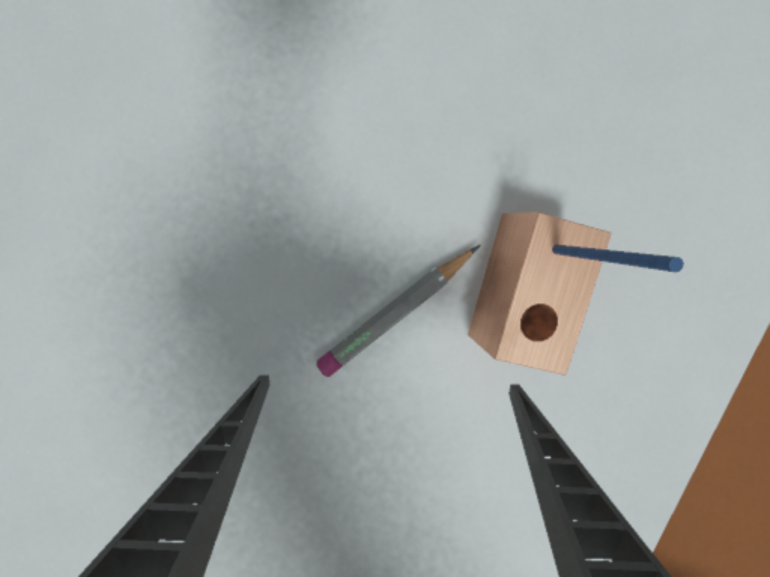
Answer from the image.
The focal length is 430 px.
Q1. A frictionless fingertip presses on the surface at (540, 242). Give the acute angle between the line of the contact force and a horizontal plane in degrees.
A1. 90°

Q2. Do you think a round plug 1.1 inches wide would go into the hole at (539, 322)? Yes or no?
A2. no

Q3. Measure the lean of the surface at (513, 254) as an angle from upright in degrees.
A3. 0°

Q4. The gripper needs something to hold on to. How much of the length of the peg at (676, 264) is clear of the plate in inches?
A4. 2.5 inches

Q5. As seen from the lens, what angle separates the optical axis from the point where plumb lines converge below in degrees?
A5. 10°

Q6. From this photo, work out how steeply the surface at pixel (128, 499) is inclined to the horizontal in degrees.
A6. 0°

